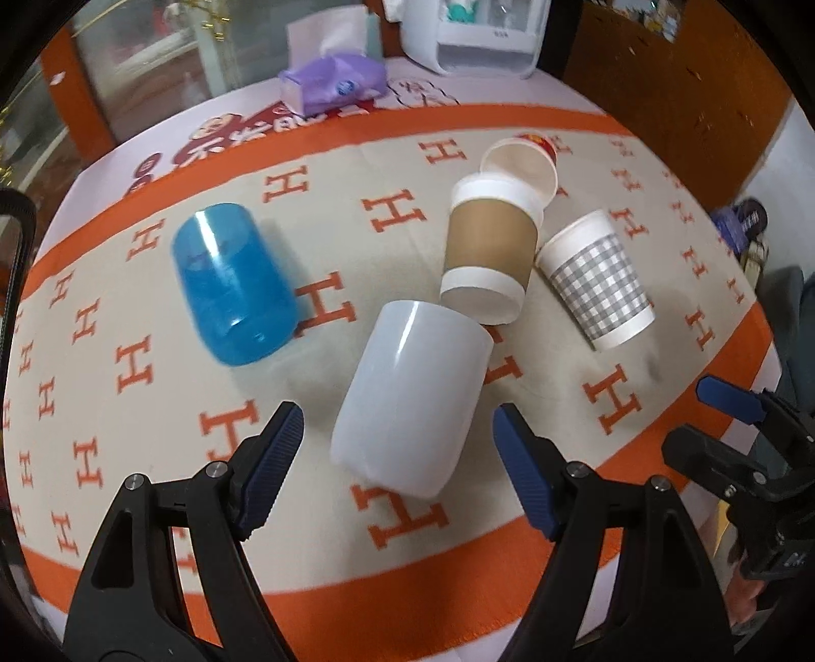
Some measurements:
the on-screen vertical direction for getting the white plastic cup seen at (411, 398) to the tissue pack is up
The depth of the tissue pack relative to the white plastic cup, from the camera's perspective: farther.
